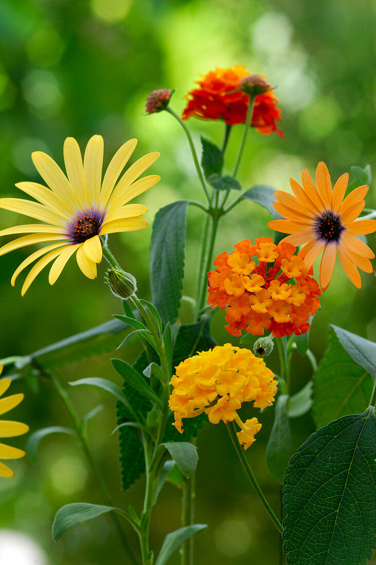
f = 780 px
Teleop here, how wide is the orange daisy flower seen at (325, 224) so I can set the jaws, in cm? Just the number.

4.6

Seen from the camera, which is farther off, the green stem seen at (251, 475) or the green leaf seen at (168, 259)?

green leaf

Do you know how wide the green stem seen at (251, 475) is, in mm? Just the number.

2

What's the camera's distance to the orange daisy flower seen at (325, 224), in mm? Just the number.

281

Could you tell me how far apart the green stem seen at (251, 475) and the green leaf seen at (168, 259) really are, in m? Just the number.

0.097

